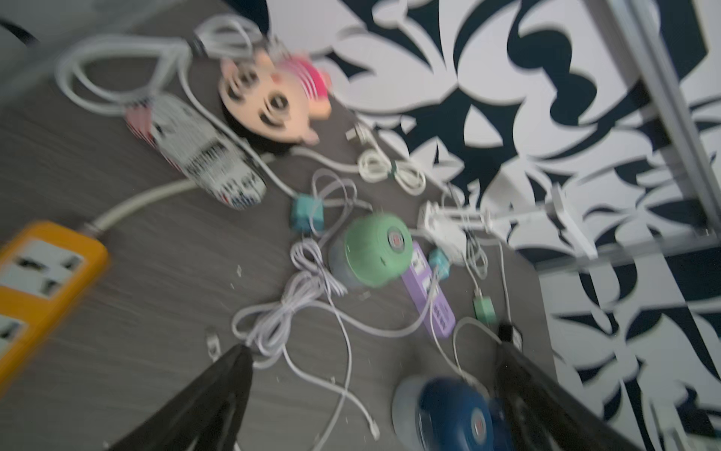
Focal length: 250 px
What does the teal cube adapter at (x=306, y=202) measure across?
about 0.045 meters
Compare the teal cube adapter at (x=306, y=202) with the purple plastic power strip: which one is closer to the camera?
the teal cube adapter
